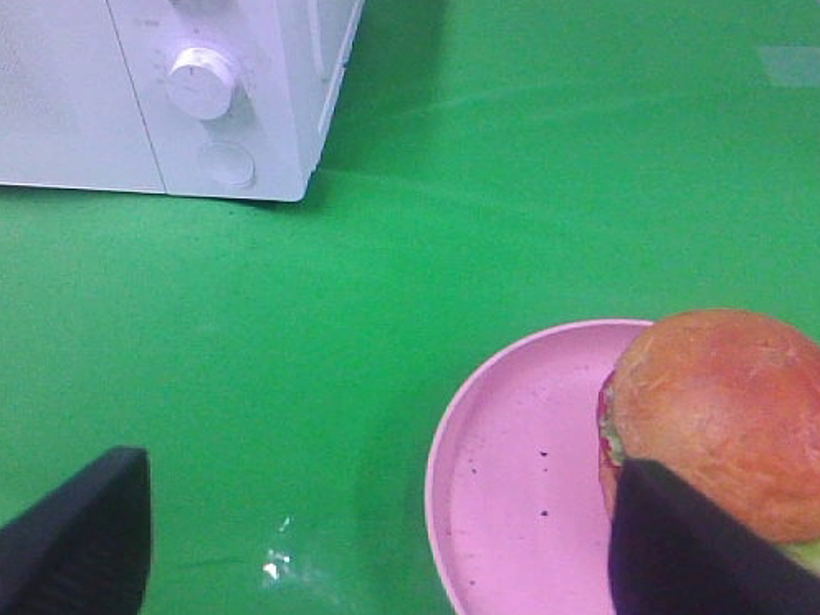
| the pink plate at (514, 514) L/R of the gripper | right |
| the microwave at (93, 60) alignment move from the tool axis (centimeters) | 15.9 to the left / 2.9 up |
| EE-frame vertical error the pink plate at (514, 514) (centimeters) | 16.1 down |
